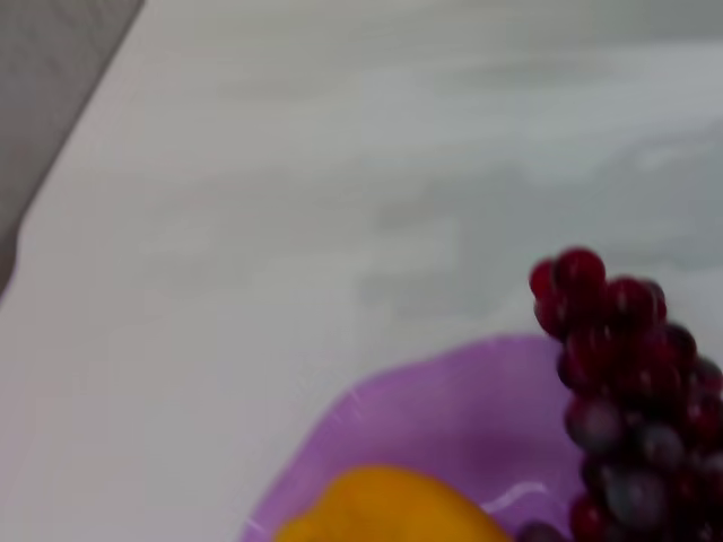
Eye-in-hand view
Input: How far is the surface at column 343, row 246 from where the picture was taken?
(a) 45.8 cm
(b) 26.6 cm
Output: (a)
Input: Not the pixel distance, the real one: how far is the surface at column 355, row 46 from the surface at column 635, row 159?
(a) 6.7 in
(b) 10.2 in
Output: (b)
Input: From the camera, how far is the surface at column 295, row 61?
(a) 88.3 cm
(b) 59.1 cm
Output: (b)
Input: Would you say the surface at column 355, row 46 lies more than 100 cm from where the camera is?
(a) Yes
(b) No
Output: (b)
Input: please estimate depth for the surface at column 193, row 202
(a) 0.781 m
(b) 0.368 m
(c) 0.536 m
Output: (c)
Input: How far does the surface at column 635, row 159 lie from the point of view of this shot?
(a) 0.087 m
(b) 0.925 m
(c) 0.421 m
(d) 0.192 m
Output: (c)
